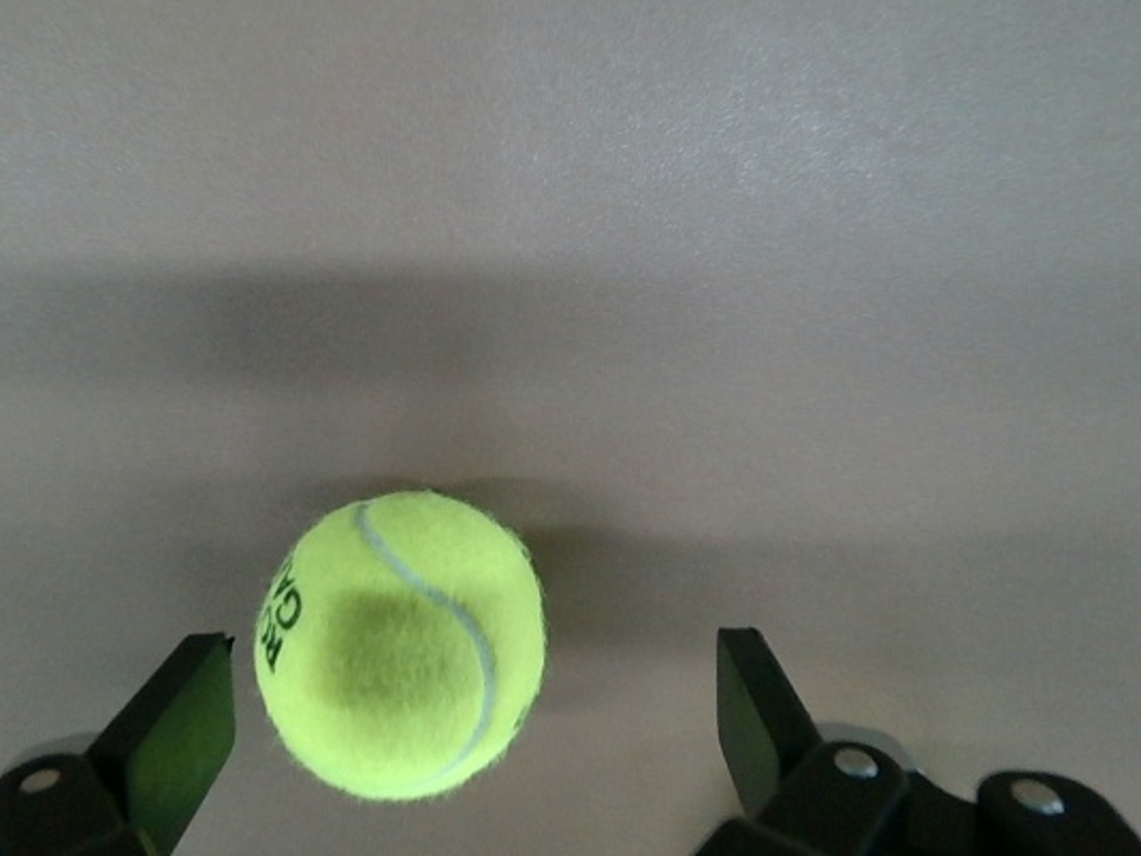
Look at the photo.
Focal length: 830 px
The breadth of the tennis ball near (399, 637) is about 6.2cm.
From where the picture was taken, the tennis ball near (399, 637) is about 16.5cm away.
